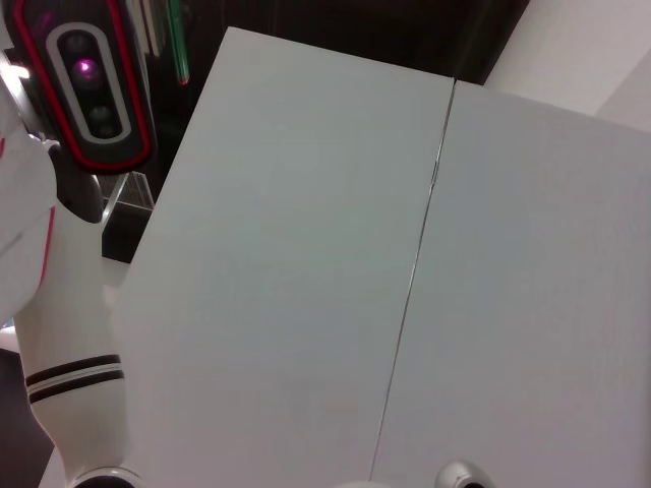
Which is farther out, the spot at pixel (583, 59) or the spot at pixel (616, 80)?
The spot at pixel (583, 59) is further away.
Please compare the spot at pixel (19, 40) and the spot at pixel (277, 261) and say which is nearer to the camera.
the spot at pixel (19, 40)
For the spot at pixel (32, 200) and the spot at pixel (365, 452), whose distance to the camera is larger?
The farther one is the spot at pixel (365, 452).
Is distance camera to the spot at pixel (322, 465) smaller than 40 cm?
Nope.
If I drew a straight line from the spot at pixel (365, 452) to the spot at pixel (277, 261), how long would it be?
Approximately 29.1 cm.
